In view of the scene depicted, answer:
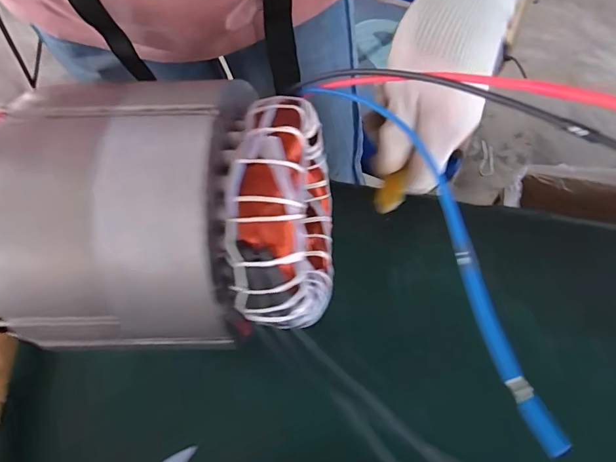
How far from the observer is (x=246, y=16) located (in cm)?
38.5

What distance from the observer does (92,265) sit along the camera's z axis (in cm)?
18.9

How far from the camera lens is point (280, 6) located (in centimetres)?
36.3

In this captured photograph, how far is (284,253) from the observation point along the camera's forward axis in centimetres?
18.7

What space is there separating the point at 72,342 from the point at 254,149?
0.133 meters

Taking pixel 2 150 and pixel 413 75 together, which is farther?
pixel 2 150

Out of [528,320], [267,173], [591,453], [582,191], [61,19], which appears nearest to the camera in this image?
[267,173]

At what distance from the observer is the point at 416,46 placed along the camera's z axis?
0.227 metres

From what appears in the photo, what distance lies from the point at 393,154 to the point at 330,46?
10.93 inches

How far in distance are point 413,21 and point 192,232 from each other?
0.174 metres

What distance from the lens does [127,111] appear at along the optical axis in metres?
0.196

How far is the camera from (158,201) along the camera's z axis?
7.08 inches

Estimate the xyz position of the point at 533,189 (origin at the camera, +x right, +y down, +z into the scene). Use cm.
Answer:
(40.1, -7.5, 65.5)

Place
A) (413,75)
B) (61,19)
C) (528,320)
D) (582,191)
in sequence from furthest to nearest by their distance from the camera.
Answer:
(582,191) > (61,19) > (528,320) > (413,75)

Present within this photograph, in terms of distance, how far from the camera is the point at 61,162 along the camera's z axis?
19.0cm

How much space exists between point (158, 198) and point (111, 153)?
0.099 ft

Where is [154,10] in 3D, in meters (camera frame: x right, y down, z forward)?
(-0.129, -0.190, 0.345)

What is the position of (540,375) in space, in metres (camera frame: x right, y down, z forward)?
(0.161, 0.099, 0.264)

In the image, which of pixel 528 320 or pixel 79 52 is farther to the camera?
pixel 79 52

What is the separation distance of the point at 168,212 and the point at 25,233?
0.063 m

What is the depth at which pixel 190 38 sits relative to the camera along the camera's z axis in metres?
0.389

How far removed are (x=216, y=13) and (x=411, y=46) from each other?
21.7 centimetres

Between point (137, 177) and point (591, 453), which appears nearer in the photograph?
point (137, 177)
